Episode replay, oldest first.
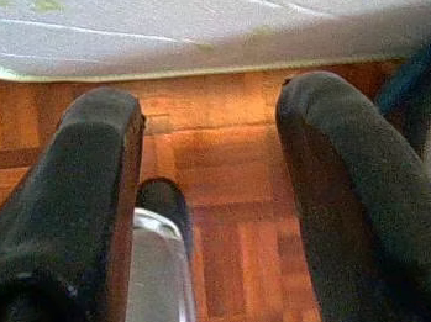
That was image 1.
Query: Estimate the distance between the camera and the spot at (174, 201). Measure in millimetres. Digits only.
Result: 584
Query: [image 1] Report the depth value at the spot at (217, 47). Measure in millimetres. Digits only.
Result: 463
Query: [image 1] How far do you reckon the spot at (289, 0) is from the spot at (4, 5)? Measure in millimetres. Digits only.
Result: 175
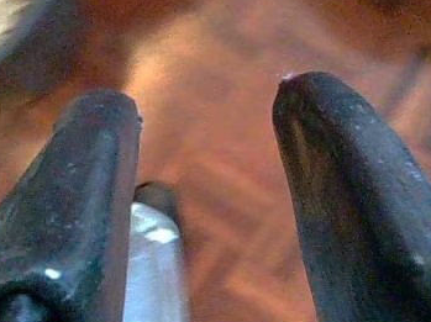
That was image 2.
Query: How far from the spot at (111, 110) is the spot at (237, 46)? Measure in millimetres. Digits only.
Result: 574
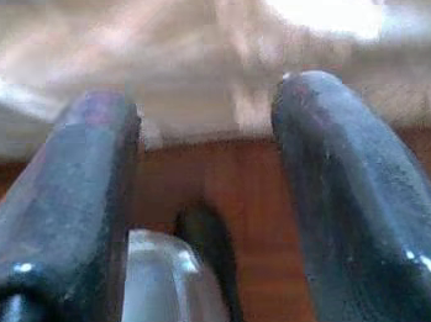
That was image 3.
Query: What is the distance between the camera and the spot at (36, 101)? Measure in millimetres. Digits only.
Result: 302
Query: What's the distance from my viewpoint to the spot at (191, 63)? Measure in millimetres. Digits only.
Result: 294
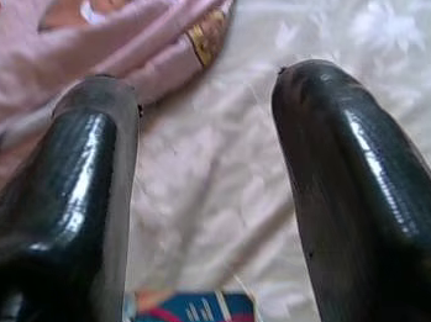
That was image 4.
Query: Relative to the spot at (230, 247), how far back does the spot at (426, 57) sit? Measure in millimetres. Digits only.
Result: 111
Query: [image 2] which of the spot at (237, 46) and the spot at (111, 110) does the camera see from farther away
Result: spot at (237, 46)
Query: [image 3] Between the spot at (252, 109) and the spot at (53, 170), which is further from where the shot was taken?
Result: spot at (252, 109)
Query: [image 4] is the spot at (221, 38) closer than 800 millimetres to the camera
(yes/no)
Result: yes
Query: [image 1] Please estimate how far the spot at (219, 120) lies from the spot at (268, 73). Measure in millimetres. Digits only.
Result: 86
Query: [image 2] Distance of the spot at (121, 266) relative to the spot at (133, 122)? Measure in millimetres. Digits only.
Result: 29
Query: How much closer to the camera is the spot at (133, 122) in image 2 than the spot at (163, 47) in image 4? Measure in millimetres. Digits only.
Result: 413
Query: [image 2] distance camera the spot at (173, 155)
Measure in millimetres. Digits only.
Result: 640
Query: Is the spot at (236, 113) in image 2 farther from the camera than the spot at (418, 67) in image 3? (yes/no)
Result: yes
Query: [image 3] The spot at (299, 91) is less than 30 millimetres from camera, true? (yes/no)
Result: no
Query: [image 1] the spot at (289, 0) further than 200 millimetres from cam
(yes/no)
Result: yes
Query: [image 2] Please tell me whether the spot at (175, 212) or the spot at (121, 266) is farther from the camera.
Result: spot at (175, 212)
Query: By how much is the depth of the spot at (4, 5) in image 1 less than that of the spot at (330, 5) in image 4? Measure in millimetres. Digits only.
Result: 319
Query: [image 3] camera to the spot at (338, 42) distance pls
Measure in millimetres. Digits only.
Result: 283
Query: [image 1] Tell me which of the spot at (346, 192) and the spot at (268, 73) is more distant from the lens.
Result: spot at (268, 73)
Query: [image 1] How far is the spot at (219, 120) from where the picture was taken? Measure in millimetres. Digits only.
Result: 621
